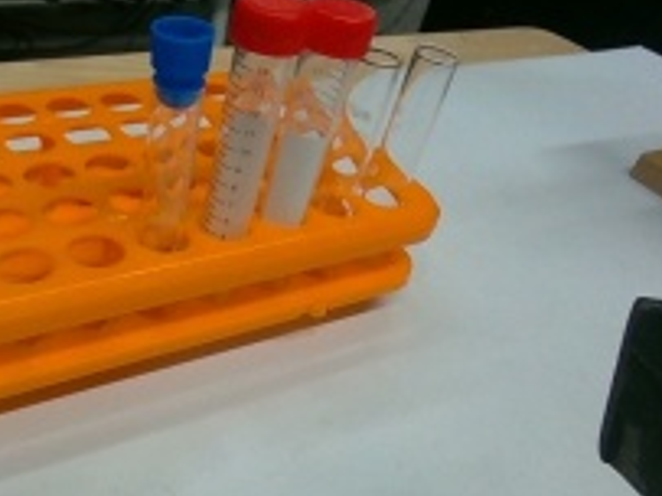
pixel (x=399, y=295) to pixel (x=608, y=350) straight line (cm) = 9
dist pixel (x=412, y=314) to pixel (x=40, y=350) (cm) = 15
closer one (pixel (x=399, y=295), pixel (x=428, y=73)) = pixel (x=428, y=73)
